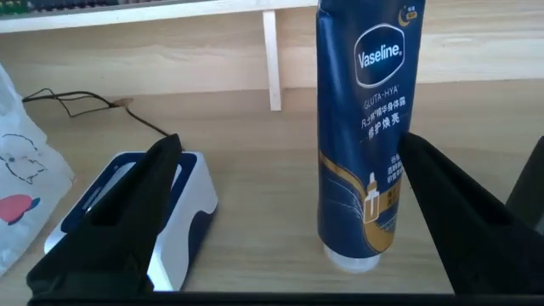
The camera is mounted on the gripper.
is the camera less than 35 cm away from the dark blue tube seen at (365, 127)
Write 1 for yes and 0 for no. 1
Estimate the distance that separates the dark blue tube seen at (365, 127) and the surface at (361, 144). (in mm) ~9 mm
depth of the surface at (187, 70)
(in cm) ~51.9 cm
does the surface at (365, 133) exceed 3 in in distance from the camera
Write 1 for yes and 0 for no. 1
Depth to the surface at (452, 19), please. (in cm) ~42.7 cm
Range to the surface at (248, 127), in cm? ~41.1 cm
